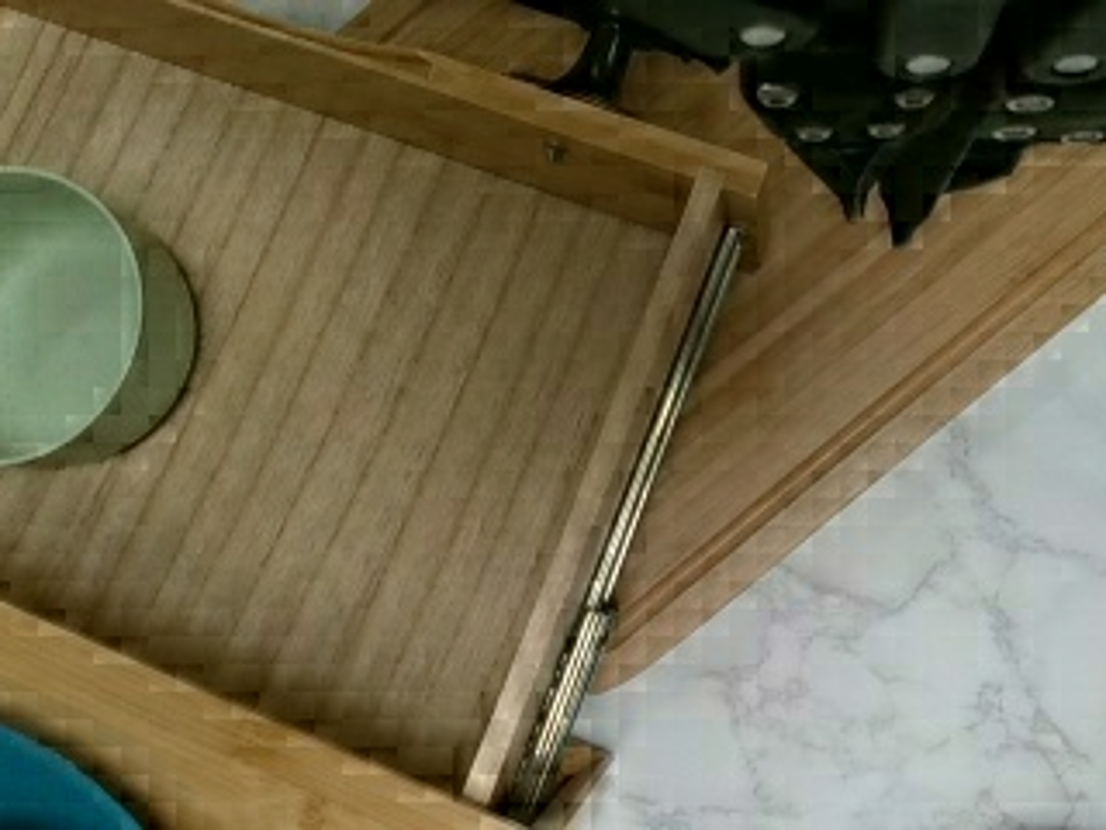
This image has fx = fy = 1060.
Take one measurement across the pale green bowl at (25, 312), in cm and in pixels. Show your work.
Physical size: about 10.5 cm
Opposite edges: (62, 178), (62, 458)
Size in the image = 458 - 178 = 280 px
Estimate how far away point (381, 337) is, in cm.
43.6
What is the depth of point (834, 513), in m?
0.430
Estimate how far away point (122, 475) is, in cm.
43.9
